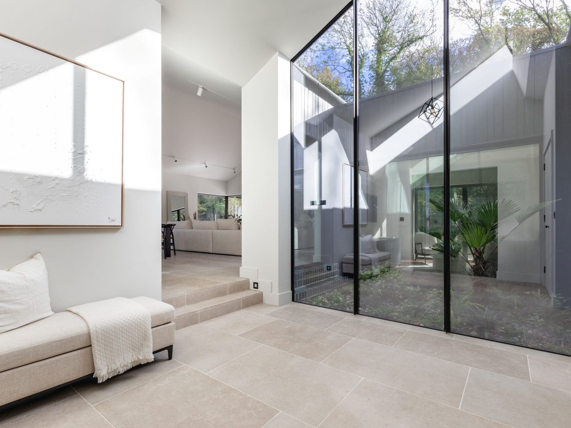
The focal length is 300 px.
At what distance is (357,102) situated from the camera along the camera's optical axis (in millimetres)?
3227

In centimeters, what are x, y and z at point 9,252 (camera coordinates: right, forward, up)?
(-169, 188, -23)

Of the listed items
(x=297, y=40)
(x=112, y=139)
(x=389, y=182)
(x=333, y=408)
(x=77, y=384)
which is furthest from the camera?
(x=297, y=40)

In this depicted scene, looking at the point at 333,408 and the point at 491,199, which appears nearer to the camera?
the point at 333,408

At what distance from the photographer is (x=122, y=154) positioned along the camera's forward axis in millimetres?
2409

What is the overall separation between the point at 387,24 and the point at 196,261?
15.2 feet

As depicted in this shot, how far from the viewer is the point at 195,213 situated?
1107cm

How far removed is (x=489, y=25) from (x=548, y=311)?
2.32m

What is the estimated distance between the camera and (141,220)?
2552 millimetres

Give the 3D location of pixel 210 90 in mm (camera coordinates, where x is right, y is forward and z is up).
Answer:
(-1311, 5366, 2188)

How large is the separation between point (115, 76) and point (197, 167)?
27.5ft

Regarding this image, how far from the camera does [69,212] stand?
2109mm

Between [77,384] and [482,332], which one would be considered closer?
[77,384]

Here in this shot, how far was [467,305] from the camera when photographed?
101 inches

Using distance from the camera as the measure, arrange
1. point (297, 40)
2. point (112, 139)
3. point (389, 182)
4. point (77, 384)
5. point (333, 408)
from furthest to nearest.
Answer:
point (297, 40), point (389, 182), point (112, 139), point (77, 384), point (333, 408)

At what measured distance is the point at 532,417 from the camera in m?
1.48

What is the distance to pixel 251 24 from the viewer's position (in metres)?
3.12

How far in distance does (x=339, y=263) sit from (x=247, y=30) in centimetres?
268

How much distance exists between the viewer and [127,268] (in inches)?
96.4

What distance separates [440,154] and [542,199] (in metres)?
0.82

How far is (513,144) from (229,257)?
5166 mm

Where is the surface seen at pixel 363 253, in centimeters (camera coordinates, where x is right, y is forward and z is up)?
(82, 318, -41)

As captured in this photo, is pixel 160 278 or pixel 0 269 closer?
pixel 0 269
